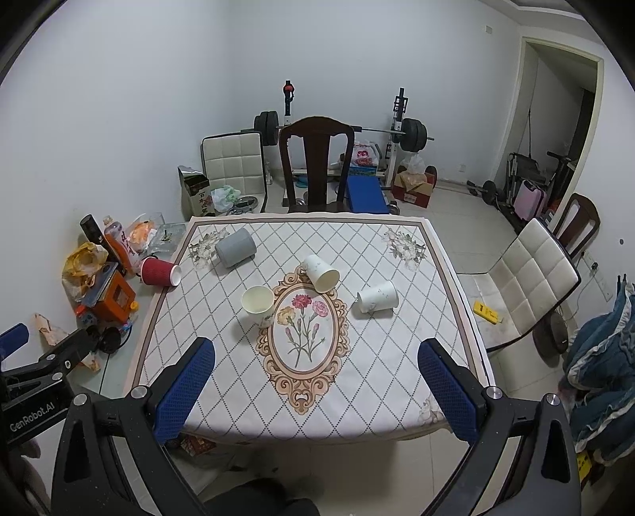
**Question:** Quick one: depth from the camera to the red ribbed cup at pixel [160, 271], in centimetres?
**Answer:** 60.4

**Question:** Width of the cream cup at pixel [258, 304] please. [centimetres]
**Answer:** 7.0

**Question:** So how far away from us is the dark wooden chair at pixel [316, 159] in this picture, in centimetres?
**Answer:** 131.7

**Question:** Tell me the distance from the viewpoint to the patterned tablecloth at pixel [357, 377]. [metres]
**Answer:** 0.493

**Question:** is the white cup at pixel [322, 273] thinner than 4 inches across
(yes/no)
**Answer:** yes

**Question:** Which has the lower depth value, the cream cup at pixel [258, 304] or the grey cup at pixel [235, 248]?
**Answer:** cream cup

